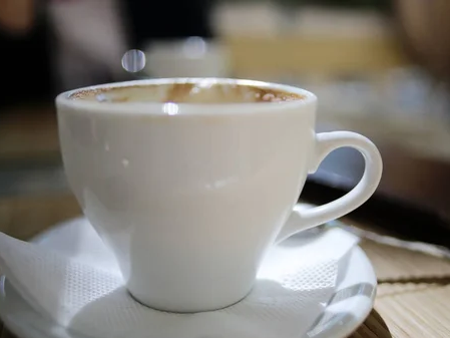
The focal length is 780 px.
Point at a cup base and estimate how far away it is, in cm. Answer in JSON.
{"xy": [186, 309], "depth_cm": 29.5}
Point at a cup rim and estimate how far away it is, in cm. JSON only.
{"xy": [185, 107], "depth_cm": 27.5}
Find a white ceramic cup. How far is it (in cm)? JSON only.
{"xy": [200, 187], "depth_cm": 27.2}
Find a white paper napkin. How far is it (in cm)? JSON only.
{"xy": [150, 329], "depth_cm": 27.6}
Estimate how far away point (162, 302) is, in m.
0.295
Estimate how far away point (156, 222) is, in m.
0.278
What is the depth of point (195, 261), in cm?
28.9
